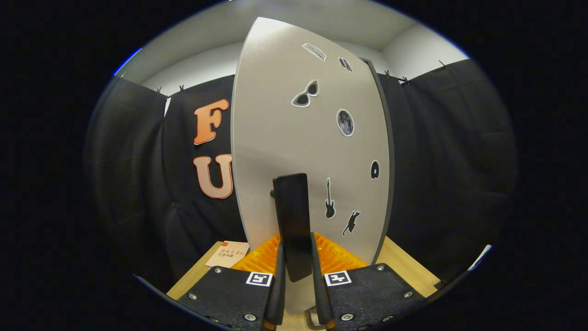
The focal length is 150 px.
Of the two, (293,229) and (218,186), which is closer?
(293,229)

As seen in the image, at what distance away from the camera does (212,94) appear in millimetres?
752

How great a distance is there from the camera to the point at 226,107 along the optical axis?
749mm

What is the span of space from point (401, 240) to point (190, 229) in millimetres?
1553

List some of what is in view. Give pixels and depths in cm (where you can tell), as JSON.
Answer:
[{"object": "light wooden tabletop", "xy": [404, 267]}, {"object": "flat black handle", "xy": [294, 216], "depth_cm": 14.1}, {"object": "shoe cabinet door", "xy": [294, 138]}]

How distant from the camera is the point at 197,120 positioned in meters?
0.76

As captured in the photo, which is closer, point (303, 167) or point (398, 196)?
point (303, 167)

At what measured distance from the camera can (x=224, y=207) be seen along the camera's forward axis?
0.78 metres

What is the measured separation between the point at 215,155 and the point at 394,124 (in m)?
1.15

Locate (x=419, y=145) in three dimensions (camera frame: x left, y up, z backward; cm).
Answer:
(-80.6, 19.9, -75.2)

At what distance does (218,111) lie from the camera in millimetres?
751

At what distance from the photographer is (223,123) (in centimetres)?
75.3

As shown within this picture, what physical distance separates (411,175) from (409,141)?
26.7 cm

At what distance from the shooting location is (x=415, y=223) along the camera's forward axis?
771mm

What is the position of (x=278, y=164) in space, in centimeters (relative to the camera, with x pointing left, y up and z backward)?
(2.0, 0.8, -14.9)

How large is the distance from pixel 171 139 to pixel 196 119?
10.76 inches

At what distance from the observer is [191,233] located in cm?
78.3
